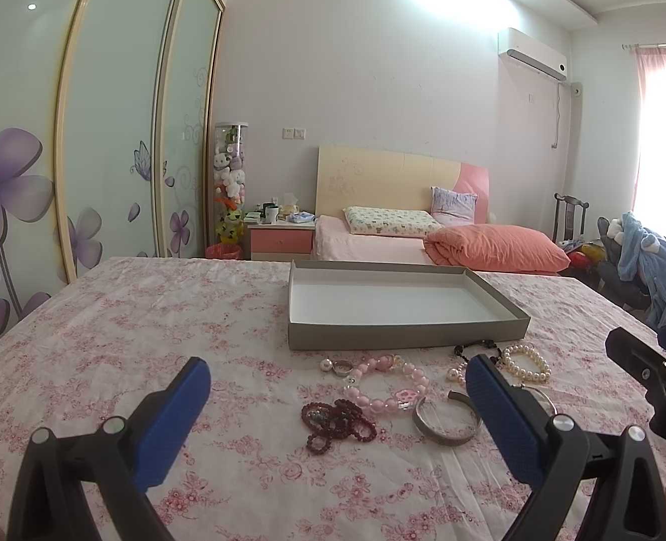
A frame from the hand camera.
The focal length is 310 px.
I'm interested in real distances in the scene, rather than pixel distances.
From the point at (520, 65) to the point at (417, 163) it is 1.64 meters.
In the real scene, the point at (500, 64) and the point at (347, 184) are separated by 1.95 meters, point to point.
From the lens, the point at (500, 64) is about 2.09 meters away.
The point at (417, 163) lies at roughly 2.32 meters from the camera.
